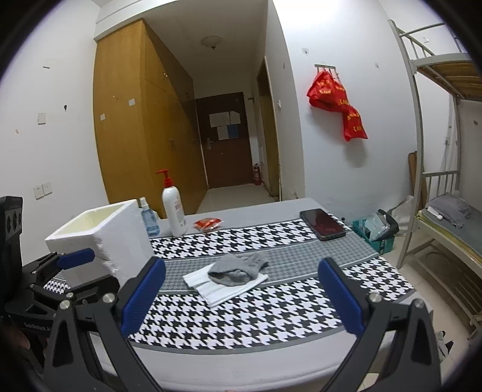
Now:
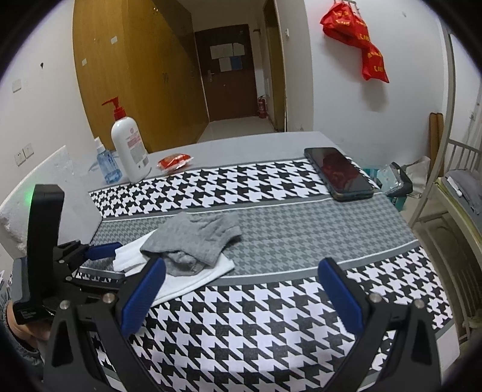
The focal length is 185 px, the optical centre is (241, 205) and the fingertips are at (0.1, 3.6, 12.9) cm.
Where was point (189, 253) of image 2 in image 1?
[243, 270]
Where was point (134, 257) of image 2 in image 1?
[202, 277]
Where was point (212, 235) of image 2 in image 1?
[252, 262]
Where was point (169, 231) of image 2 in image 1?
[226, 261]
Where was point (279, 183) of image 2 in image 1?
[285, 235]
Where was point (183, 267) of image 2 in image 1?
[237, 279]
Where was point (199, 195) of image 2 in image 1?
[234, 245]
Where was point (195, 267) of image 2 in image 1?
[246, 279]
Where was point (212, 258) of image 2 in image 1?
[255, 273]
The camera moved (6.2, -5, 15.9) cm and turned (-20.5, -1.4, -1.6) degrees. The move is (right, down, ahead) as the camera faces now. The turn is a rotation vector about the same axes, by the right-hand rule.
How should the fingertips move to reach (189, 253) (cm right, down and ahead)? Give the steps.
Same point in image 1: (243, 270)
Lens distortion: small
With the camera's turn undone = (243, 270) rotated by (20.5, 1.4, 1.6) degrees = (247, 201)
Parallax in x = 247 - 189 = 58 px
Pixels from centre = 247 - 241 = 6 px
Depth = (focal length × move right - pixels from centre × move ahead) / parallax = (185 × 6.2 - 6 × 15.9) / 58 = (1147 - 95.4) / 58 = 1051.6 / 58 = 18.1 cm
Right of the camera ≈ -5.4 cm
Down from the camera ≈ 5.0 cm
From the fingertips = (right, down, depth) - fingertips = (-5.4, 5.0, 18.1) - (0.1, 3.6, 12.9) = (-5.5, 1.4, 5.2) cm
Between the fingers? no
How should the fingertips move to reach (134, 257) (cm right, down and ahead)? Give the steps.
Same point in image 1: (202, 277)
Lens distortion: too large to triangulate
Depth by eye ≈ 19.1 cm
Right of the camera ≈ -12.9 cm
Down from the camera ≈ 6.3 cm
From the fingertips = (right, down, depth) - fingertips = (-12.9, 6.3, 19.1) - (0.1, 3.6, 12.9) = (-13.0, 2.7, 6.2) cm
Between the fingers? no
